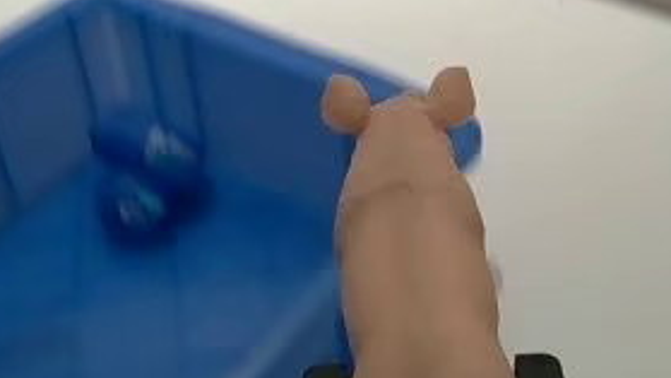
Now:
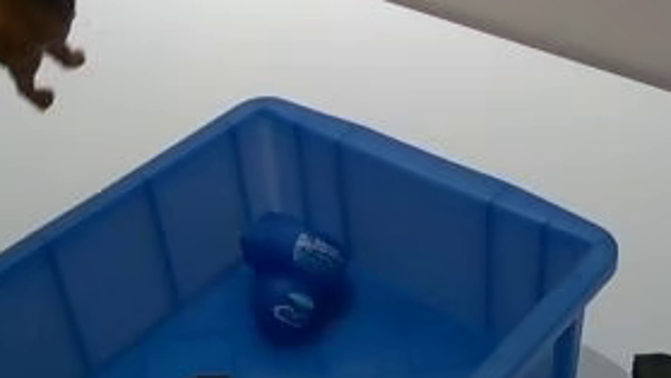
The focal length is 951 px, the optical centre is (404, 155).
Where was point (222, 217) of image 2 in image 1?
[63, 113]
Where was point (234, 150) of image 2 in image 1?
[73, 40]
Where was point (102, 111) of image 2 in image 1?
out of view
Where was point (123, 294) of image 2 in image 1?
out of view
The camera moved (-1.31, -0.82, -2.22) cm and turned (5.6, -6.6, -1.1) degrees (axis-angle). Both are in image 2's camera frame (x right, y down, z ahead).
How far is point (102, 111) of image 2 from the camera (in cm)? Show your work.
Same point in image 1: out of view, so can't triangulate
Estimated depth ≈ 55.4 cm
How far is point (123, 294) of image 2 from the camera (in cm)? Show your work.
Same point in image 1: out of view, so can't triangulate
Estimated depth ≈ 37.9 cm
